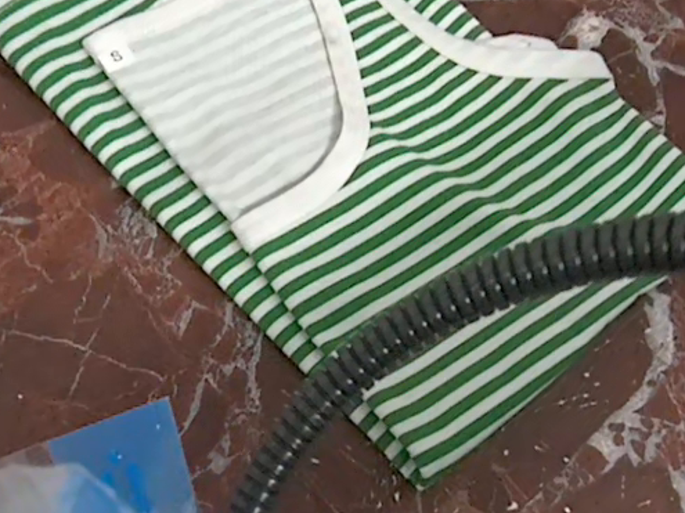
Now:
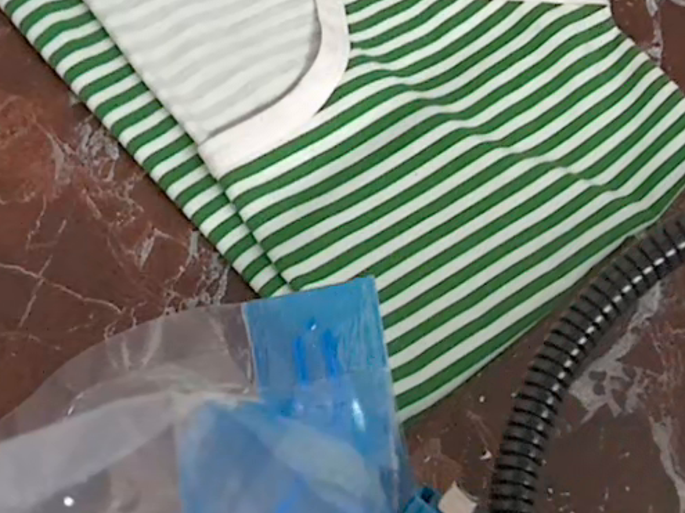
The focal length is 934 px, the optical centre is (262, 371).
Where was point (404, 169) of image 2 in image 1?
[425, 238]
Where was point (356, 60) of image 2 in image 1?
[376, 138]
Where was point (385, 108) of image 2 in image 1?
[404, 182]
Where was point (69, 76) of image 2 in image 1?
[110, 163]
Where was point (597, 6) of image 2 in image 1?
[600, 79]
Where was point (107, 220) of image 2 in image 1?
[148, 294]
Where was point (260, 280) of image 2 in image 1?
[292, 345]
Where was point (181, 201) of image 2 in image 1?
[217, 274]
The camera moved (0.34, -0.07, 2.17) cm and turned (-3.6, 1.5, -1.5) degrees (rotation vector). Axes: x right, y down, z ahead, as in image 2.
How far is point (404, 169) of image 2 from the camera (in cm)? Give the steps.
Same point in image 1: (425, 238)
Lens distortion: small, but non-square pixels can throw off triangulation
Depth by eye ~ 37.5 cm
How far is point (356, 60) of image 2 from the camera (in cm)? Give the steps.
Same point in image 1: (376, 138)
Lens distortion: small, but non-square pixels can throw off triangulation
Depth by eye ~ 38.4 cm
